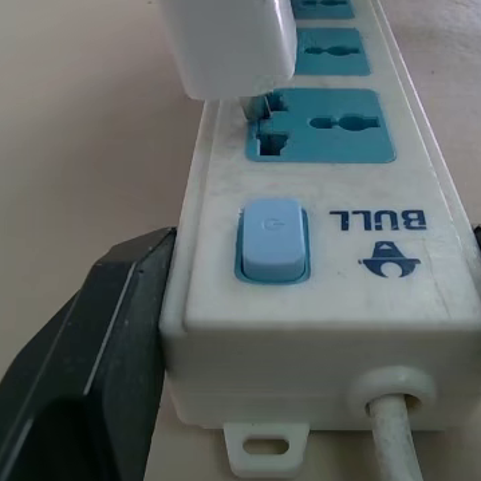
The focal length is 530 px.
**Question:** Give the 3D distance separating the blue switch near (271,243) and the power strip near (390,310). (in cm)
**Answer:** Roughly 2.3 cm in a straight line.

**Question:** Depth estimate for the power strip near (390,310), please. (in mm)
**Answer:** Looks like 86 mm.

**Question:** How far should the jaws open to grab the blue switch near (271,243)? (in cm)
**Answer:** Somewhere near 1.2 cm.

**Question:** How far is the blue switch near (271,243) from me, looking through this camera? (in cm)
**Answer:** The blue switch near (271,243) sits about 9.3 cm away.

